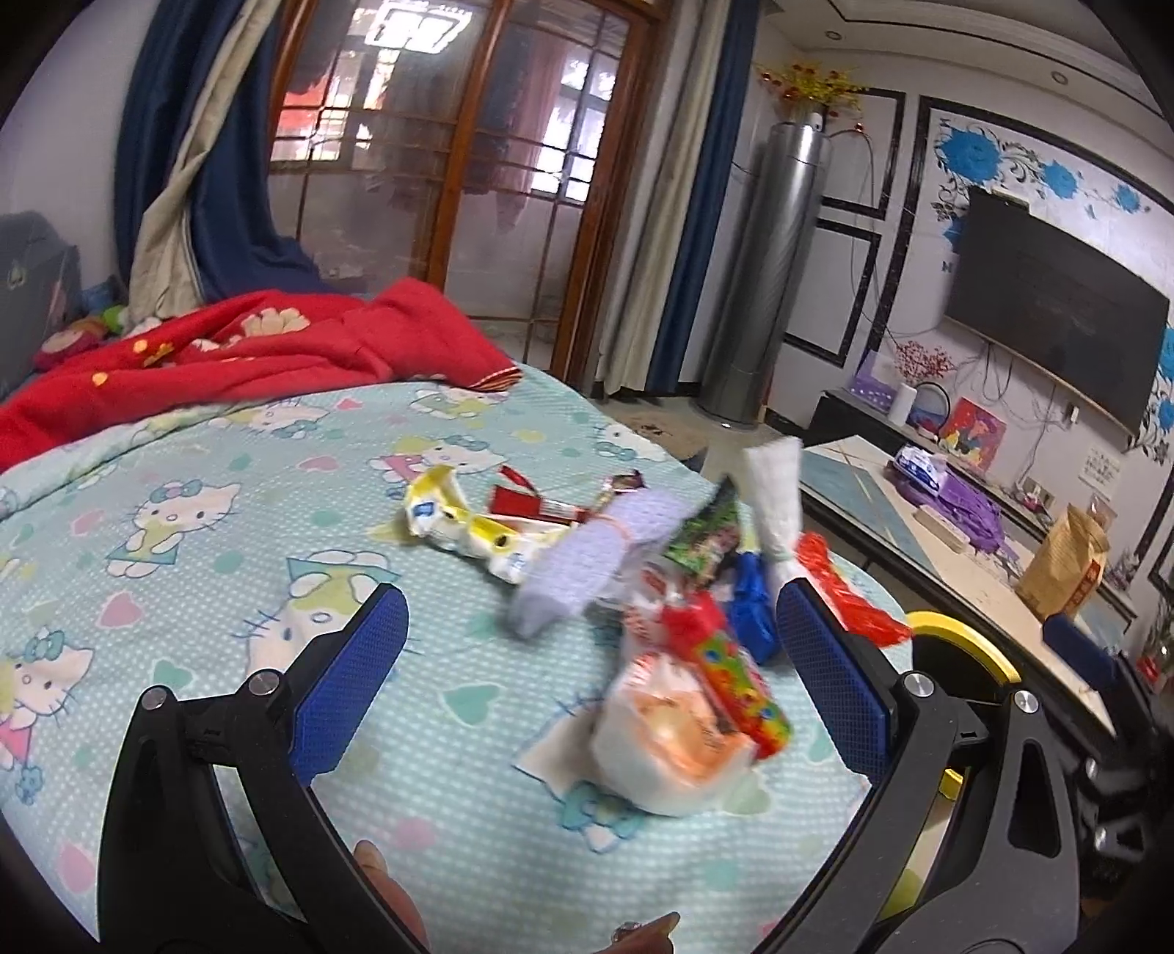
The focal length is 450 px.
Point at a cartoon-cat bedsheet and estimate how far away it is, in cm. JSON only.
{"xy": [467, 783], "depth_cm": 15.2}
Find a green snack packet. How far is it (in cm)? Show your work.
Position in the image: (706, 538)
Opposite edges: (684, 569), (737, 498)
Size in the image = √((737 − 684)² + (569 − 498)²) = 89 px
Real size ≈ 4.7 cm
Depth = focal length × real size / size in the image = 450 × 4.7 / 89 = 23.8 cm
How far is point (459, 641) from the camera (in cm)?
22.5
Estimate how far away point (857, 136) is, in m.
1.715
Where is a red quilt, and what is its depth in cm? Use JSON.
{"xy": [258, 346], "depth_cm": 40.3}
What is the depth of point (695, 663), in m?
0.189
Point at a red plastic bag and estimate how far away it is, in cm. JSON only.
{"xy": [862, 617], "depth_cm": 23.9}
